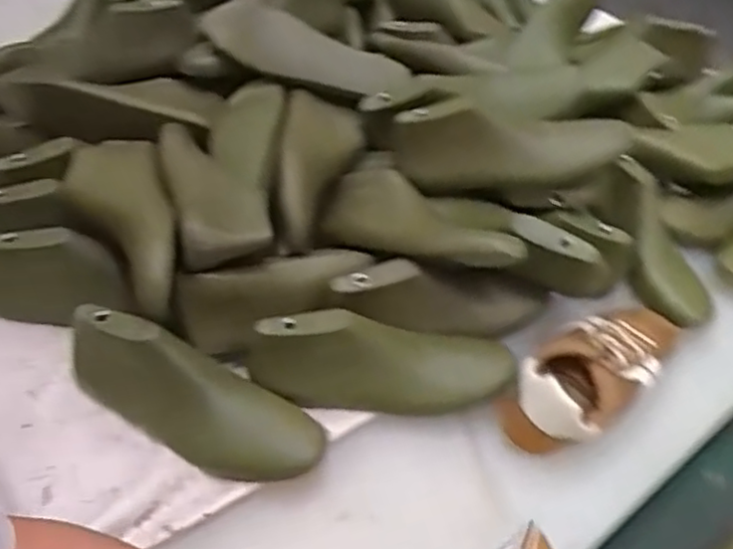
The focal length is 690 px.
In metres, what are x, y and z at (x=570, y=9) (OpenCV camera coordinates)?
(0.302, -0.393, 1.017)

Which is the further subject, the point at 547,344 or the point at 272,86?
the point at 272,86

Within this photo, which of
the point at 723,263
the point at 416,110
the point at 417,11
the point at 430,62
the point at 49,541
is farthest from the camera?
the point at 417,11

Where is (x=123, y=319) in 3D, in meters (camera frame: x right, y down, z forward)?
(-0.227, 0.043, 0.657)

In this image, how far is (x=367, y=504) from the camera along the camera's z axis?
0.658 meters

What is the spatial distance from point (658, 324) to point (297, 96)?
51.2 cm

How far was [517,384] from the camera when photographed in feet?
2.319

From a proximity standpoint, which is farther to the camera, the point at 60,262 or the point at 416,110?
the point at 416,110

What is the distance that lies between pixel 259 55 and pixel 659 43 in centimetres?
61.6

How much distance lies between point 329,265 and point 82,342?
0.842 ft

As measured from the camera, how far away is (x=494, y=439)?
690mm

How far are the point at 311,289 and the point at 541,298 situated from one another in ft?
0.955

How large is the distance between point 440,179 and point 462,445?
319mm

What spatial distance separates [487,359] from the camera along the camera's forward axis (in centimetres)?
72.2

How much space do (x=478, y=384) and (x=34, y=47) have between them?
2.433 feet

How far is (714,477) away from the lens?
750 mm

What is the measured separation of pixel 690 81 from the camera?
114.5 centimetres

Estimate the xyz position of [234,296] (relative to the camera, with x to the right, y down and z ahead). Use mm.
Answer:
(-132, 22, 696)

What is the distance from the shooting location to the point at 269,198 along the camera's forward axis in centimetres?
83.3

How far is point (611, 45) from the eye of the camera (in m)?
1.128

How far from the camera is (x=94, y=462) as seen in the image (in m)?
0.659

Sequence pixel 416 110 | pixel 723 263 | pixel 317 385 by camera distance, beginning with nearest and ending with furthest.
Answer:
pixel 317 385, pixel 416 110, pixel 723 263

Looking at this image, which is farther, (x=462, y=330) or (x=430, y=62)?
(x=430, y=62)
